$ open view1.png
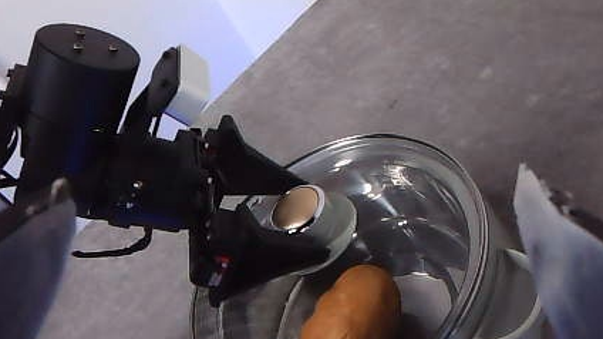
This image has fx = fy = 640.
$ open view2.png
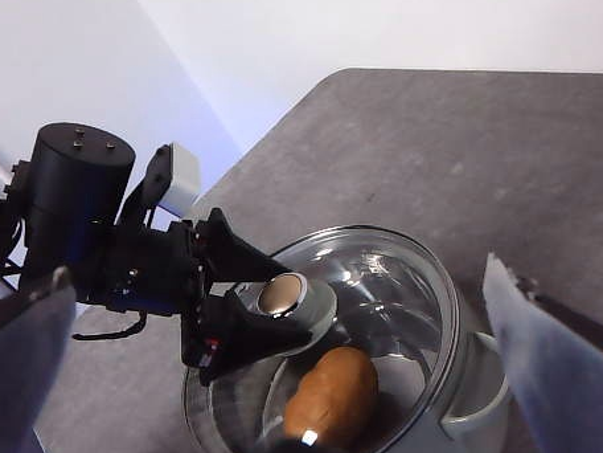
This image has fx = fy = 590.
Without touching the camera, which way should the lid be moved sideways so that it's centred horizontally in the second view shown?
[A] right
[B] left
[B] left
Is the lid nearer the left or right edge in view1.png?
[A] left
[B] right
[B] right
